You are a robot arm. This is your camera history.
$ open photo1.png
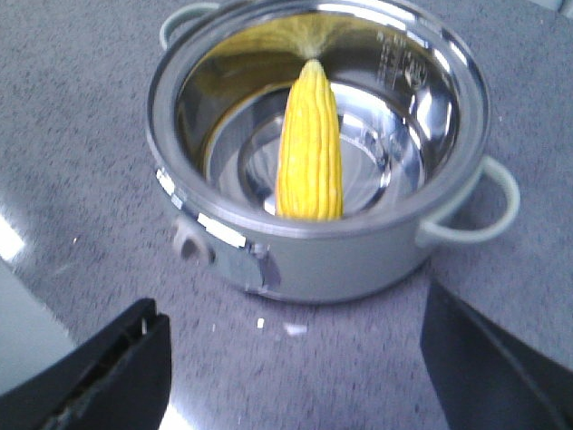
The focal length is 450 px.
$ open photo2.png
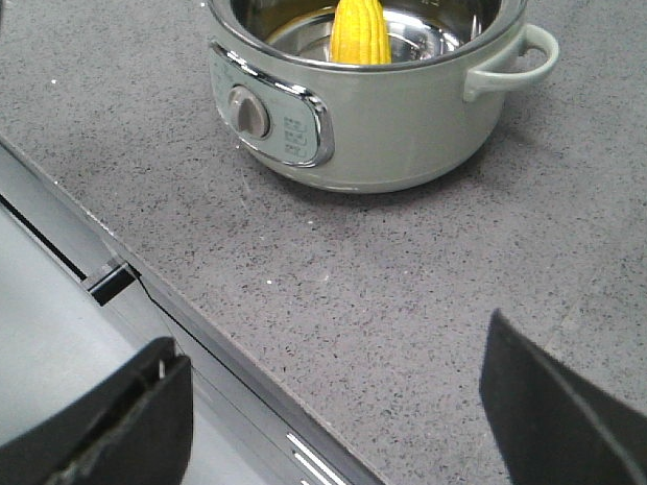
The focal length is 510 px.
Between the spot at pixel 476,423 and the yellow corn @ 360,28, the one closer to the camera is the spot at pixel 476,423.
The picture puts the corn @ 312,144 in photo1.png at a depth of 13.3 inches.
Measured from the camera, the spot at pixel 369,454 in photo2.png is 12.3 inches away.
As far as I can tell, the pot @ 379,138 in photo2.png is 13.9 inches from the camera.
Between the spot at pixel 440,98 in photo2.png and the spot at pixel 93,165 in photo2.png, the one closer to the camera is the spot at pixel 440,98 in photo2.png.
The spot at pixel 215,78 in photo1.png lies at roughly 14.5 inches from the camera.
